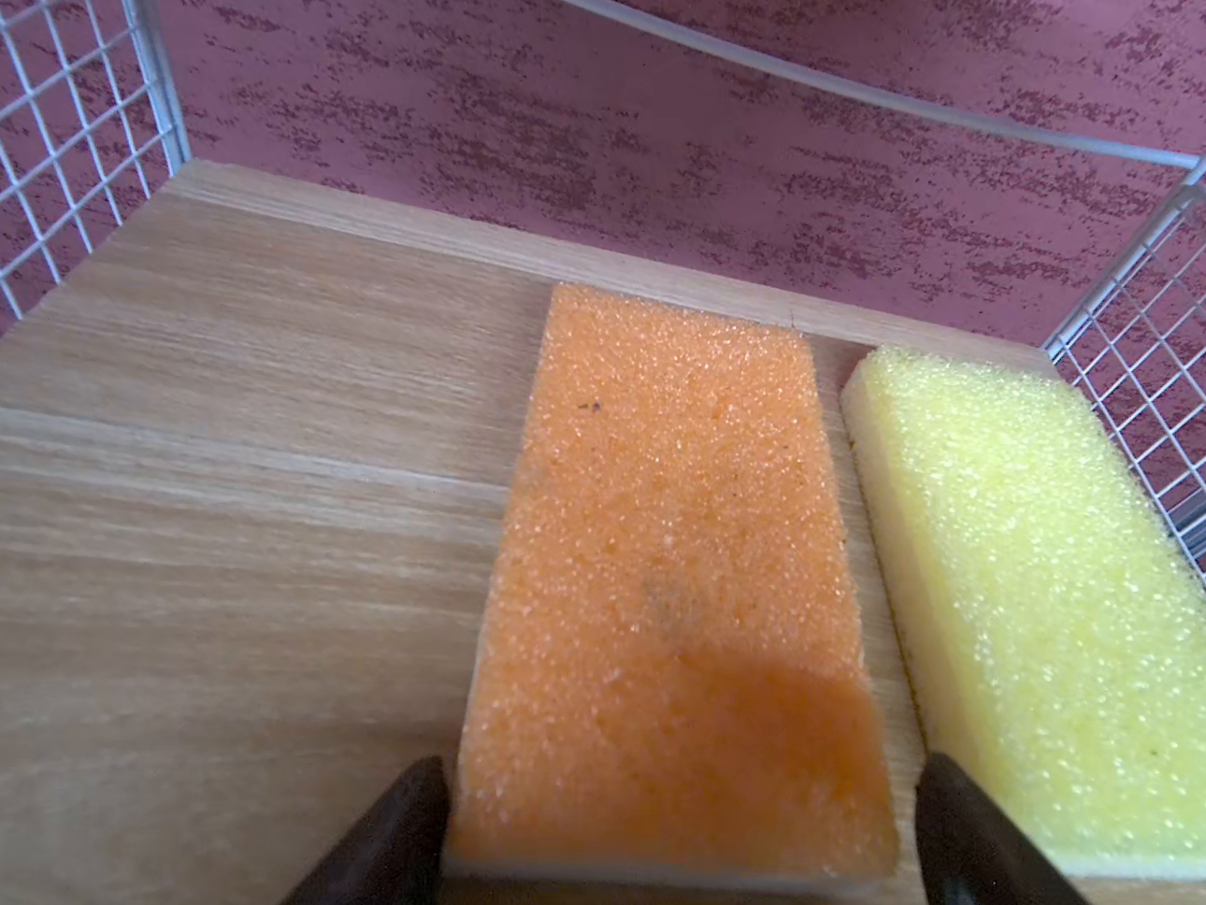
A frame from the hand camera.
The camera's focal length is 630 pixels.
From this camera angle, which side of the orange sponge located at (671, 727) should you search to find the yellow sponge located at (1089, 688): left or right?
right
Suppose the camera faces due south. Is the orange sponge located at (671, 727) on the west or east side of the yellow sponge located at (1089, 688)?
east
